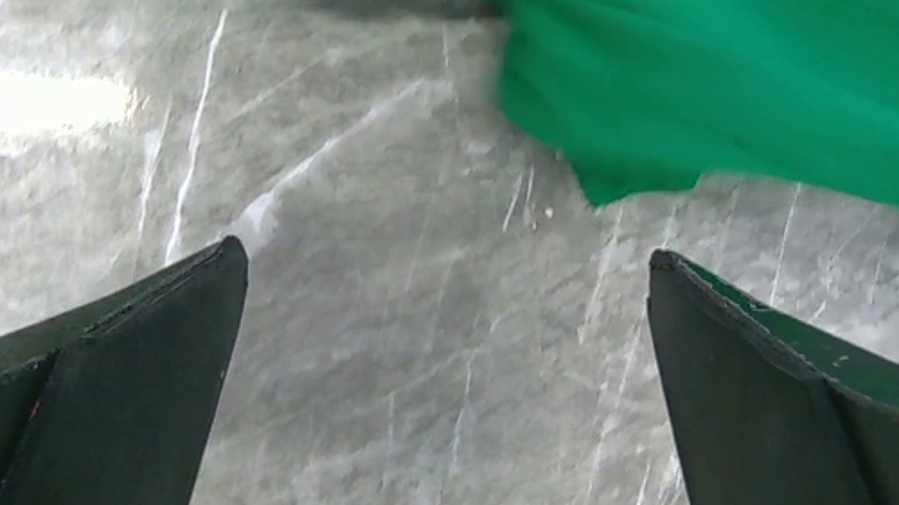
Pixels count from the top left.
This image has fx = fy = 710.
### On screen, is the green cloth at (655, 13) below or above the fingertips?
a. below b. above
b

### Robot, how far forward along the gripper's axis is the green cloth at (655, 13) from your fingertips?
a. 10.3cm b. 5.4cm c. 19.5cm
a

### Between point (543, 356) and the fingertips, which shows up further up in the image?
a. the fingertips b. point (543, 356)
a

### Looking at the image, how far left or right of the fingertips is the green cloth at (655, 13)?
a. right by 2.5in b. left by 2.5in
a

